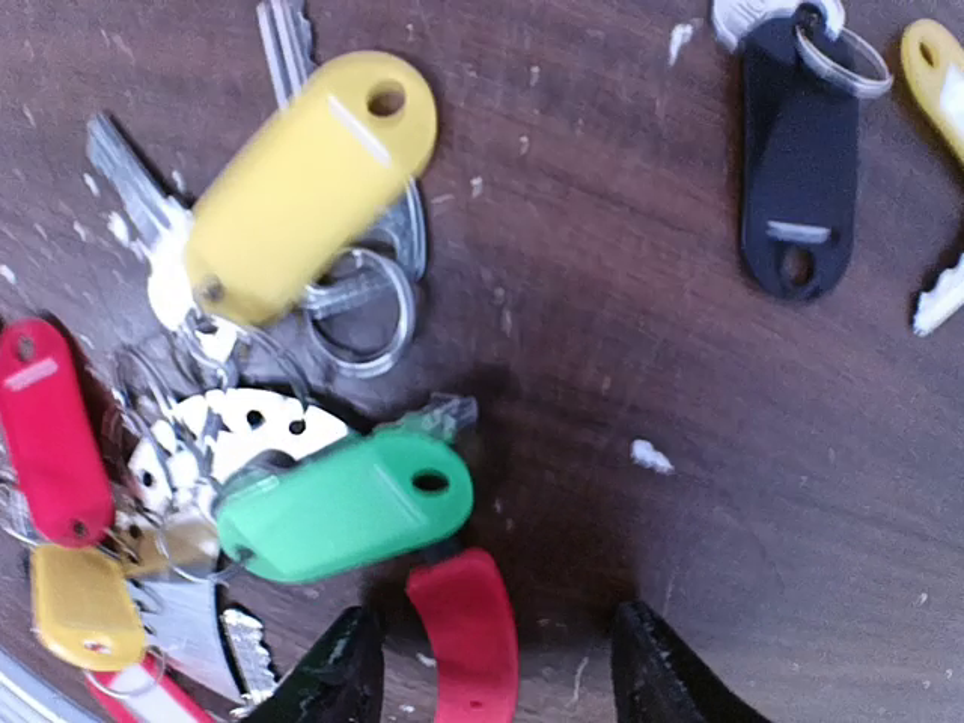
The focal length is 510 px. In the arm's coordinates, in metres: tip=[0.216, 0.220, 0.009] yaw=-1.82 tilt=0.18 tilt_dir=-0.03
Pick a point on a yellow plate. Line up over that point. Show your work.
Yellow plate: pixel (336, 157)
Spot straight below the gripper: (496, 632)
Error right in the picture ~ -0.021 m
Error up in the picture ~ 0.088 m
Picture right, in the arm's axes = (cos(yaw), sin(yaw)) = (cos(-1.82), sin(-1.82)) = (-0.247, -0.969)
Picture up, in the arm's axes = (-sin(yaw), cos(yaw)) = (0.969, -0.247)
Move = error right * picture right + error up * picture up = -0.021 * (-0.247, -0.969) + 0.088 * (0.969, -0.247) = (0.090, -0.001) m
Goal = tip + move = (0.216, 0.220) + (0.090, -0.001) = (0.306, 0.219) m
Distance to move = sqrt(0.090**2 + (-0.001)**2) = 0.090 m
Lined up to begin with (within 0.02 m)? 0.090 >= 0.02, so no
